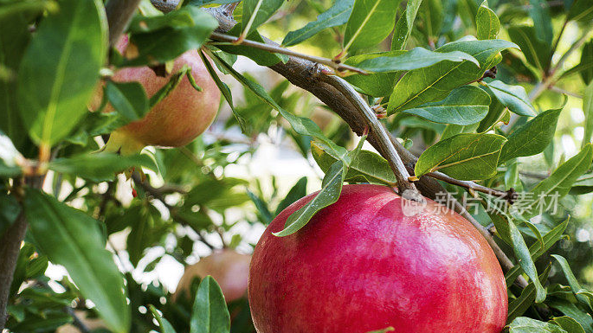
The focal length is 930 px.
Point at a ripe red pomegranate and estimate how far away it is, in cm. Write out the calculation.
Position in the image: (382, 293)
Edge pixels: (252, 257), (503, 326)
Apparent size = sqrt((503 - 252)^2 + (326 - 257)^2) = 260 px
True size ≈ 10.0 cm
Distance from the camera = focal length * true size / apparent size = 930 * 10.0 / 260 = 35.8 cm
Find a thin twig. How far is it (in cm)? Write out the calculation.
Position in the image: (288, 53)
Edge pixels: (212, 34), (368, 72)
Apparent size = sqrt((368 - 212)^2 + (72 - 34)^2) = 161 px
True size ≈ 6.0 cm
Distance from the camera = focal length * true size / apparent size = 930 * 6.0 / 161 = 34.7 cm
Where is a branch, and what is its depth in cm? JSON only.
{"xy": [345, 110], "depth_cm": 40.2}
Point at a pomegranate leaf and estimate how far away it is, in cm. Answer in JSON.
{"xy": [61, 68], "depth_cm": 26.9}
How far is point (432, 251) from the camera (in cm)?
35.8
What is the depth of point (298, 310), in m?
0.36
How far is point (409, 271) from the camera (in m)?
0.35
